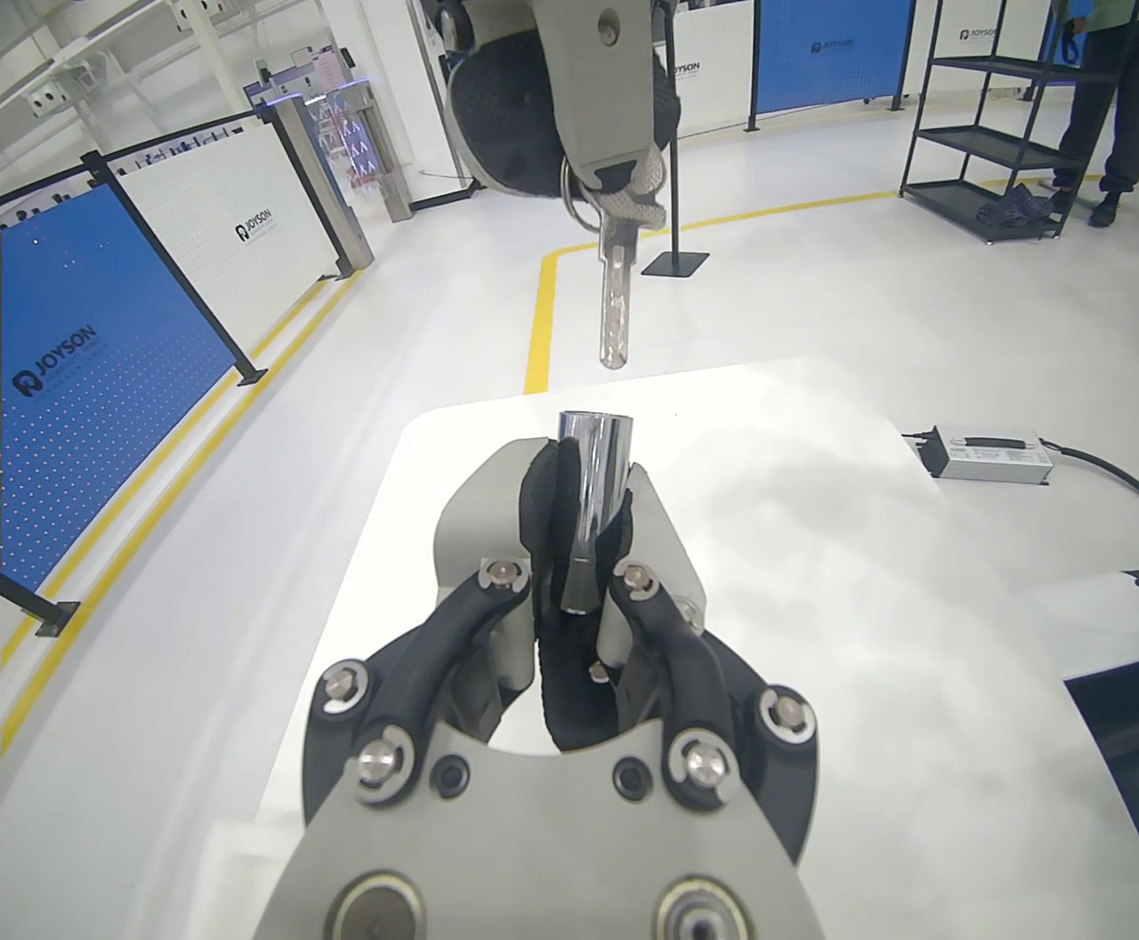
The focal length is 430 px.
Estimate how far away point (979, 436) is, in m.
1.030
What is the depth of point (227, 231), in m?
2.337
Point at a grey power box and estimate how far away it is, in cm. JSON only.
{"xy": [979, 441], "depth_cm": 102.1}
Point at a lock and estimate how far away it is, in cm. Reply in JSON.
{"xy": [593, 465], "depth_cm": 9.9}
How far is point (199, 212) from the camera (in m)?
2.152
